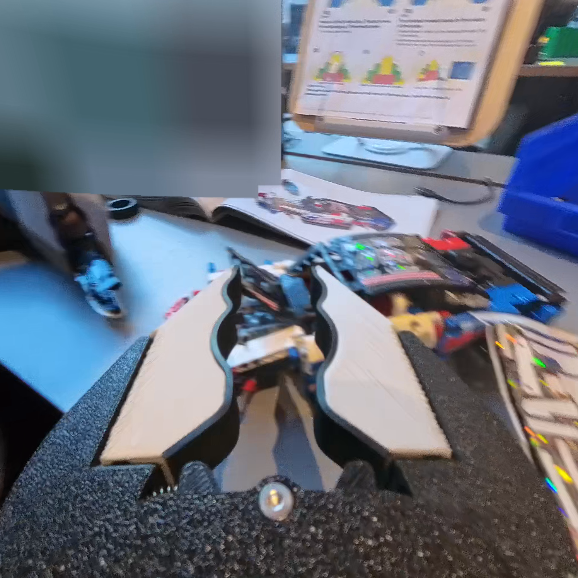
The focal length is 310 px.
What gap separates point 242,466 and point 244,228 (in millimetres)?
299

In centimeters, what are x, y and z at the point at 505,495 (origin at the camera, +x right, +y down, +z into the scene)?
(3.9, 3.8, 5.6)

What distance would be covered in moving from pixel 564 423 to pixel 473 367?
0.07 m

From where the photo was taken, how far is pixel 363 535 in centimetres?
4.6

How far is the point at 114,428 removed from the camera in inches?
2.54

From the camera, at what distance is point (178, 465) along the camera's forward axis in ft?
0.20

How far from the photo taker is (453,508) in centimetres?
5.4

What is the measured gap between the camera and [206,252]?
0.37 metres

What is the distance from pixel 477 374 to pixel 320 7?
631mm

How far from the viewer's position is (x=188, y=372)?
8.0 centimetres

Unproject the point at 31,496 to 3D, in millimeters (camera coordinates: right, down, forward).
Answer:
(-46, 37, 52)

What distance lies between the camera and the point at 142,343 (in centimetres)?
8.9

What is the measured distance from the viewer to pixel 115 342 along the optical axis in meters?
0.26

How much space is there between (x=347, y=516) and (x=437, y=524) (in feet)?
0.05

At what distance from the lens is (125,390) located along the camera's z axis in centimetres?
7.3

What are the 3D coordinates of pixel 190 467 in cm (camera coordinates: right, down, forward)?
(-1.9, 3.4, 5.8)

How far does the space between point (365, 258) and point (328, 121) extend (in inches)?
16.43

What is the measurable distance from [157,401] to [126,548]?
0.03 meters
